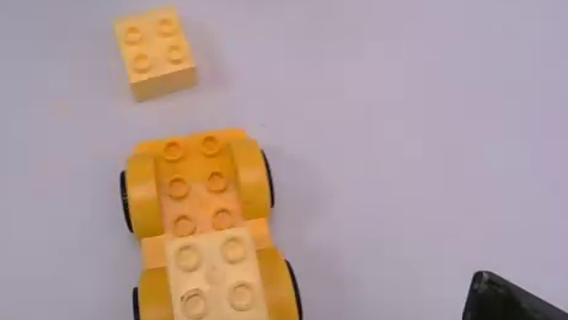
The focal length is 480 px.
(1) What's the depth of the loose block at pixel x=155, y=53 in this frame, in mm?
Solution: 225
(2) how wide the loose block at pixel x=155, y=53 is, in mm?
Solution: 32
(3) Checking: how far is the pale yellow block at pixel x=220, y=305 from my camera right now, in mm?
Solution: 160
